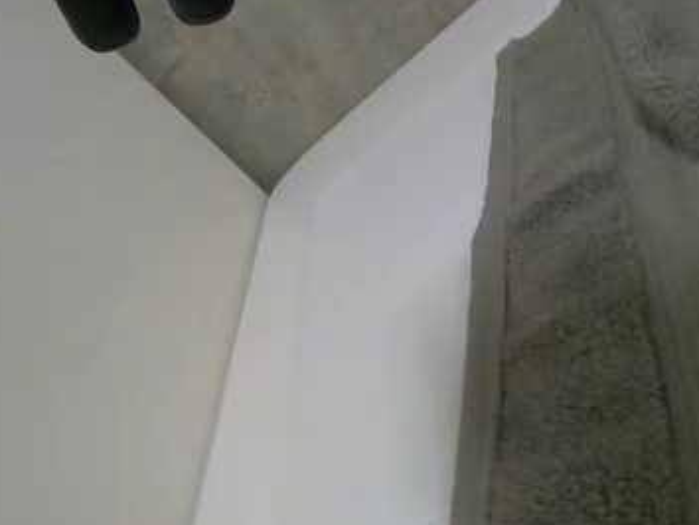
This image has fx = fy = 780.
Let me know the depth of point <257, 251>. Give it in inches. 24.6
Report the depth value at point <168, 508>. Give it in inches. 15.9
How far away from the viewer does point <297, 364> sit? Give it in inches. 16.3
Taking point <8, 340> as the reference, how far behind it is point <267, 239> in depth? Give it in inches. 8.8
